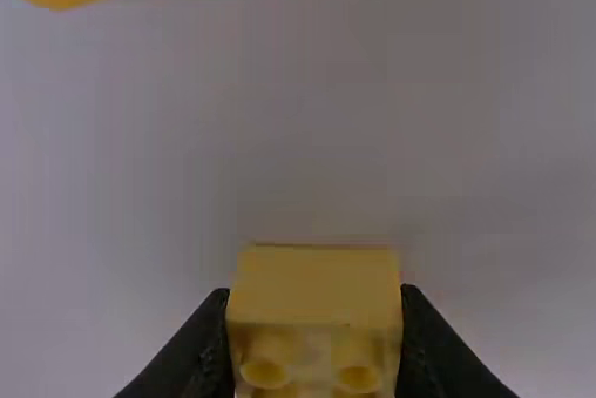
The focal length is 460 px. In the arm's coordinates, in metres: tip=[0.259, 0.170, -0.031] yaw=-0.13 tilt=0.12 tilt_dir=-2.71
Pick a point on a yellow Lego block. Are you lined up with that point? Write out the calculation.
Yellow Lego block: pixel (313, 312)
Spot straight below the gripper: (316, 313)
Error right in the image ≈ 0.000 m
Error up in the image ≈ 0.013 m
Image right, in the arm's axes = (cos(yaw), sin(yaw)) = (cos(-0.13), sin(-0.13)) = (0.992, -0.130)
Image up, in the arm's axes = (-sin(yaw), cos(yaw)) = (0.130, 0.992)
Move = error right · image right + error up · image up = 0.000 · (0.992, -0.130) + 0.013 · (0.130, 0.992) = (0.002, 0.013) m
Goal = tip + move = (0.259, 0.170) + (0.002, 0.013) = (0.261, 0.183) m
Distance to move = √(0.002² + 0.013²) = 0.013 m
Lined up (within 0.02 m)? 0.013 < 0.02, so yes
